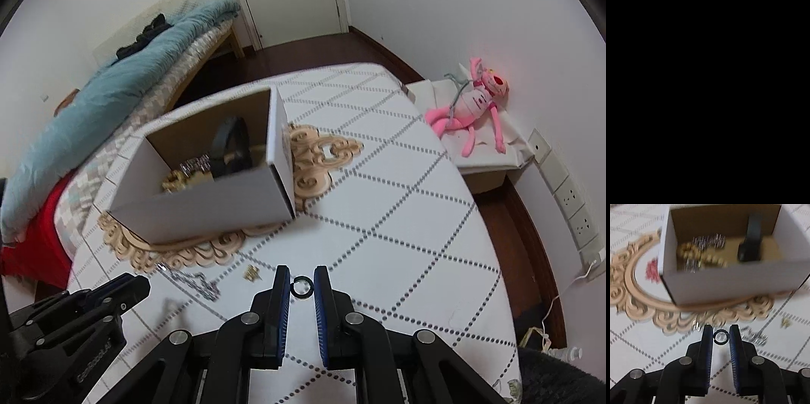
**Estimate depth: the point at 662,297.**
20.9 cm

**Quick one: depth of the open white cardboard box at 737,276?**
15.9 cm

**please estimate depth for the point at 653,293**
21.3 cm

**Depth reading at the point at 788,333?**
18.3 cm

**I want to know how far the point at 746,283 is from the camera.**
17.4 cm

